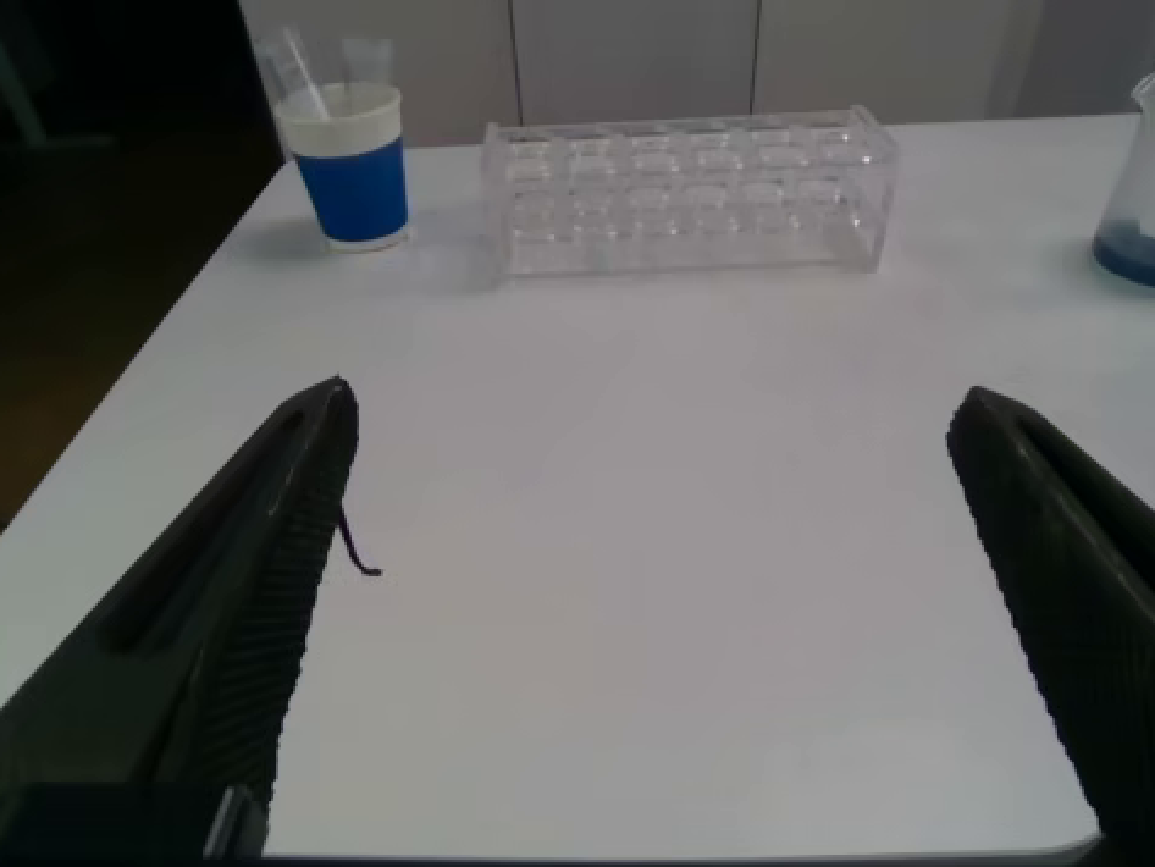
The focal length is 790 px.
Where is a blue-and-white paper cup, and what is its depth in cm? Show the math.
Pixel: (345, 145)
Endpoints: (337, 86), (347, 250)
Size in the image = sqrt((347 - 337)^2 + (250 - 86)^2) = 164 px
True size ≈ 10.4 cm
Depth = focal length * true size / size in the image = 790 * 10.4 / 164 = 50.1 cm
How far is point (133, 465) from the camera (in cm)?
38.2
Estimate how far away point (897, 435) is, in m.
0.368
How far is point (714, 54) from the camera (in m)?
1.294
